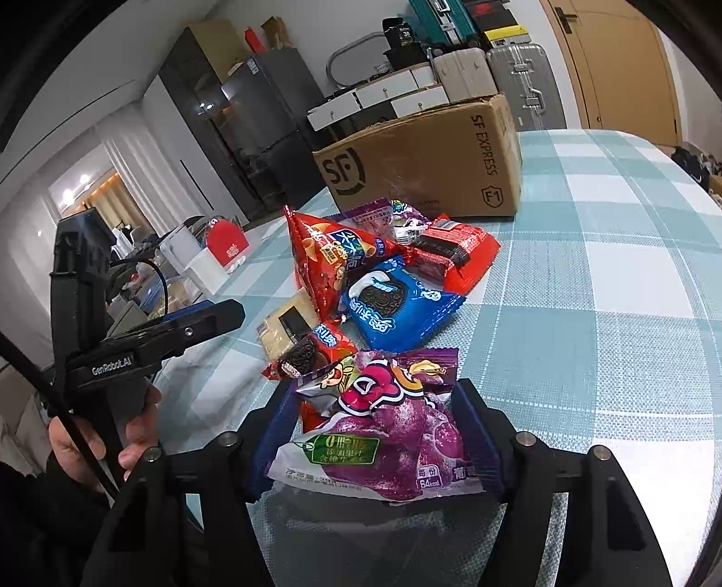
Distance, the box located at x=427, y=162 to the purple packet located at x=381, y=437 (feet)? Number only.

0.7

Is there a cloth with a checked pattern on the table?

Yes, there is.

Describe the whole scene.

Several colourful snack packets lie on a checked tablecloth in front of a brown cardboard box, with a black gripper around the nearest one. A hand holds another black gripper device on the left. Suitcases, a wooden door, a dark fridge and pale curtains are in the background.

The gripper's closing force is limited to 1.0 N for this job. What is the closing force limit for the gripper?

The closing force limit is 1.0 N.

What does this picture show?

A gripper is at a purple snack packet on a table, with more wrapped snacks and a cardboard box behind it.

